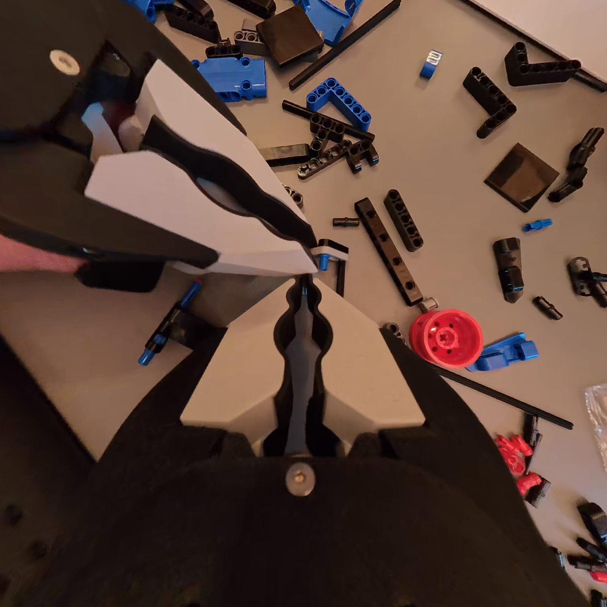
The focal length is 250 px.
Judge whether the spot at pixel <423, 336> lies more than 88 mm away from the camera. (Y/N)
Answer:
Y
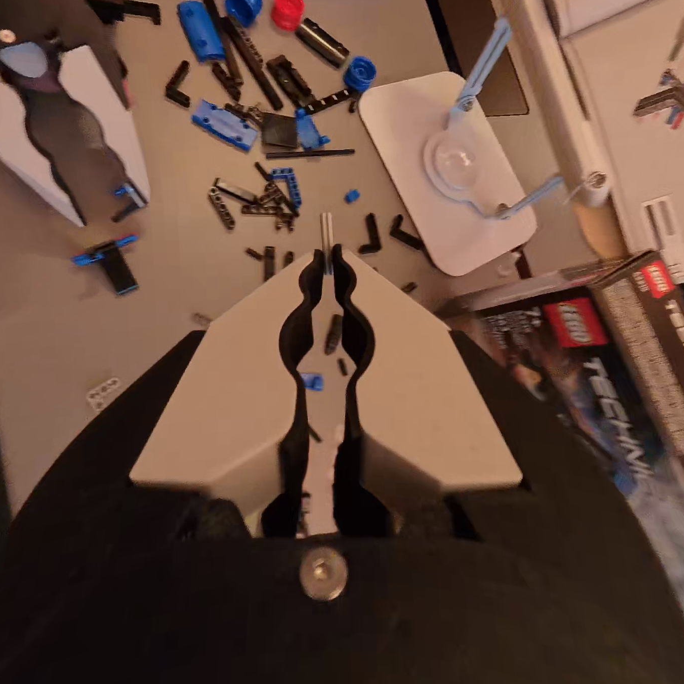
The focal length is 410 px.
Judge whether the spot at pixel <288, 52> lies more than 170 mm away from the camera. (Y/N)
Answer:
Y
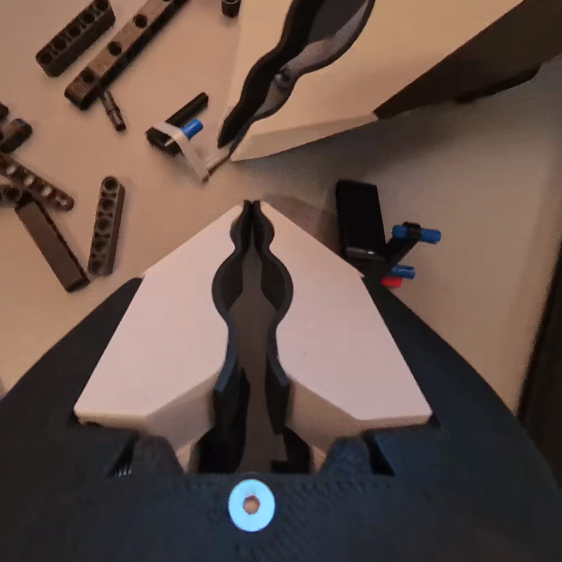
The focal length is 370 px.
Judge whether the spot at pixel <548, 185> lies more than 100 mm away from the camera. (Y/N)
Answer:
Y
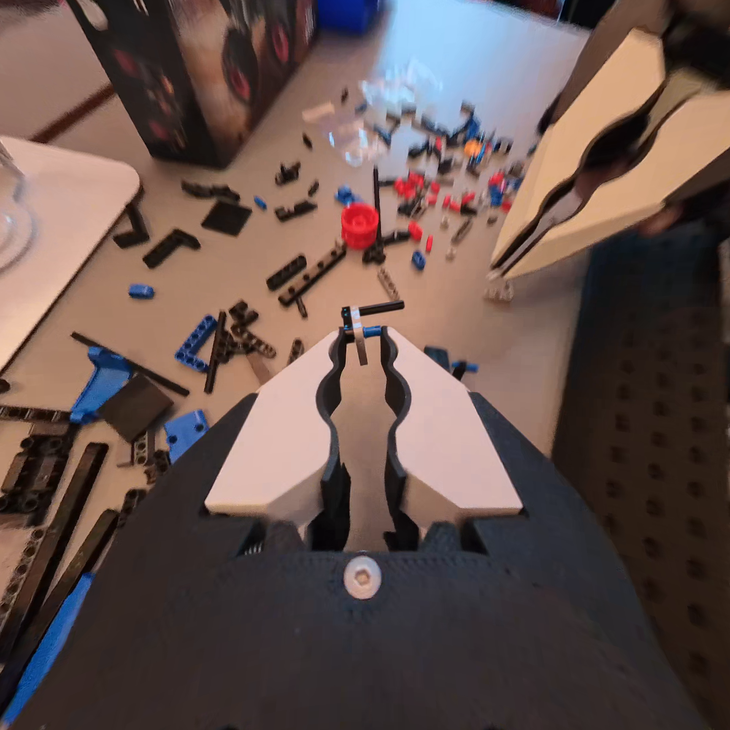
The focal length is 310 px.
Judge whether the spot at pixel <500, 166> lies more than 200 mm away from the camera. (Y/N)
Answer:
Y
